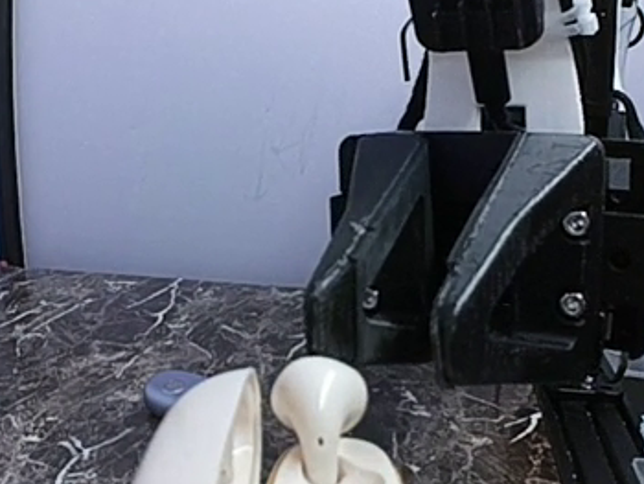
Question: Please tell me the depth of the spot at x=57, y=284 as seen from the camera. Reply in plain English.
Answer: It's roughly 757 millimetres from the lens.

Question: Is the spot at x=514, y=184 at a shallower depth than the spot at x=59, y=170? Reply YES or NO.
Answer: YES

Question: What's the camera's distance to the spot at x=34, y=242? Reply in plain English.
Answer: The depth is 913 millimetres.

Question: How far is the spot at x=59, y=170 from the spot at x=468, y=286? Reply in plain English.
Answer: That's roughly 876 millimetres.

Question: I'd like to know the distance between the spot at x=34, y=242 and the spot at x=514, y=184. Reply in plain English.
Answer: About 918 millimetres, straight-line.

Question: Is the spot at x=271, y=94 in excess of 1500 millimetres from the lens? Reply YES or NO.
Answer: NO

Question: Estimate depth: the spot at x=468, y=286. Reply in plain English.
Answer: Around 110 millimetres.

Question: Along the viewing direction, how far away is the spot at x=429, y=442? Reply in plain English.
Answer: Roughly 437 millimetres.

